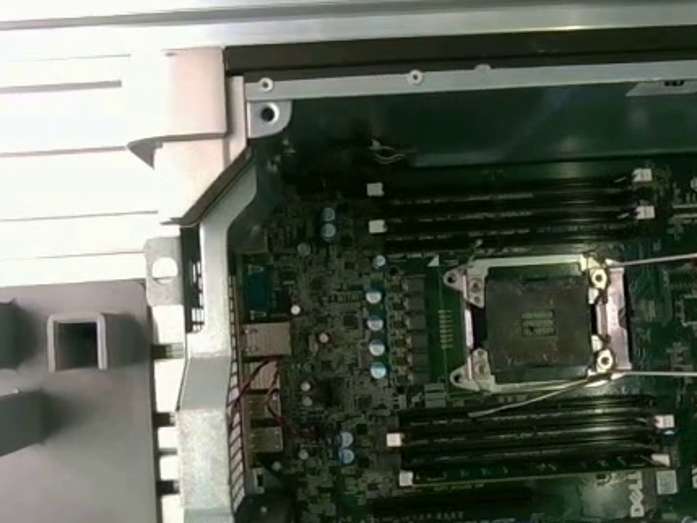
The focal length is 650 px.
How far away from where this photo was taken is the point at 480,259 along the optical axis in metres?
0.363

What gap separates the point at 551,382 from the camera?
1.169 ft

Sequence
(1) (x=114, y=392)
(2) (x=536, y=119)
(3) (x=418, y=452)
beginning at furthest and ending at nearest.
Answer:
(1) (x=114, y=392) > (3) (x=418, y=452) > (2) (x=536, y=119)

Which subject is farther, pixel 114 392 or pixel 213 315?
pixel 114 392

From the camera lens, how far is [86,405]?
0.370 meters

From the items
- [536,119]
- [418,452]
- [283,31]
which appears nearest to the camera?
[536,119]

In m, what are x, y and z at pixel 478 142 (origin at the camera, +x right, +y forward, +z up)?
(0.064, 0.323, 0.059)

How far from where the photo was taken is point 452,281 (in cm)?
36.1

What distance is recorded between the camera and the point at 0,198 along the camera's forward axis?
1.262 feet

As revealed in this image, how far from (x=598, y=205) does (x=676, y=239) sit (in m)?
0.050

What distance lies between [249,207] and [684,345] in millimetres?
269

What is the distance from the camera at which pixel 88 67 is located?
39.3cm

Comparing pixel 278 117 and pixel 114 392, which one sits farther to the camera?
pixel 114 392

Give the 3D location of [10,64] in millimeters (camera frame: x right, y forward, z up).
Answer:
(-202, 393, 118)

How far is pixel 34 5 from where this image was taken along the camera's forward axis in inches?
15.62

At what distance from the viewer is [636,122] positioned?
289mm

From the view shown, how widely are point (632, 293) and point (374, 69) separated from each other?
226 mm

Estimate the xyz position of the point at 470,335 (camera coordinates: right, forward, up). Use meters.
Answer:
(0.067, 0.354, -0.041)

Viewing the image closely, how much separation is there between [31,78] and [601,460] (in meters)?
0.397

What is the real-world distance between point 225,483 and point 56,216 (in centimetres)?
24.3

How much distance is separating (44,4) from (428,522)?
0.378 meters

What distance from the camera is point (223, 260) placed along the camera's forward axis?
0.227 m
